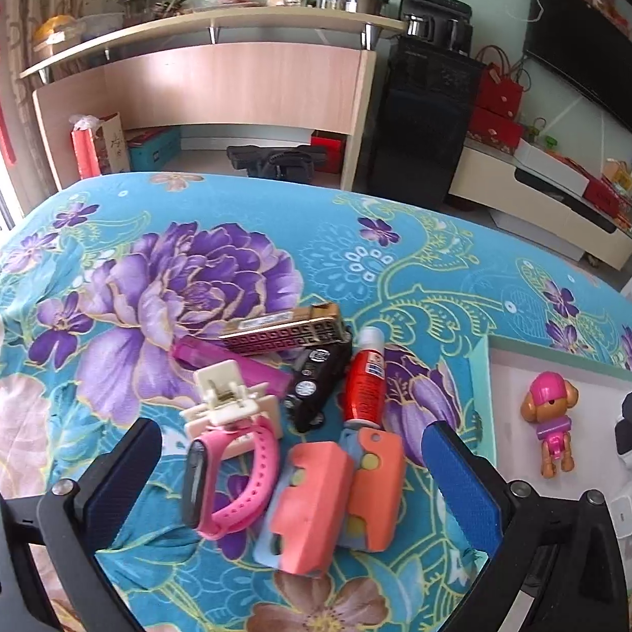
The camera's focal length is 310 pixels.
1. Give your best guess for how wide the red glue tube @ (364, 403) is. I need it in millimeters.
24 millimeters
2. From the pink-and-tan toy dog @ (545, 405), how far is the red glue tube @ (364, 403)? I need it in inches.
About 5.6 inches.
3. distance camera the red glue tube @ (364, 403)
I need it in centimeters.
About 17.9 centimeters.
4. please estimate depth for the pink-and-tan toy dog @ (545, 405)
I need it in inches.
That's 6.5 inches.
